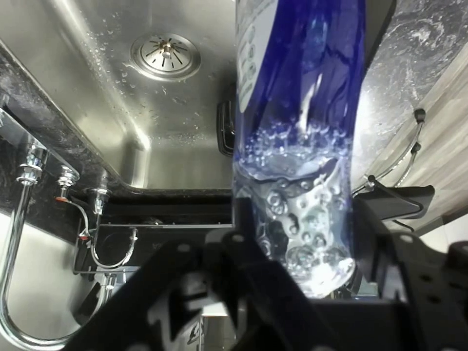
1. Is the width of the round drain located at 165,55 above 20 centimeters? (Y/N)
N
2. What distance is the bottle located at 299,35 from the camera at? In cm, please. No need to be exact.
15 centimeters.
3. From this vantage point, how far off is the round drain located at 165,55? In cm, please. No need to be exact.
60 centimeters or so.
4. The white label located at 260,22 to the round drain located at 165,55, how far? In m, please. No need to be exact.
Estimated: 0.48 meters.
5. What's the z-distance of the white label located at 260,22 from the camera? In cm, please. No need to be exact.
Around 16 centimeters.
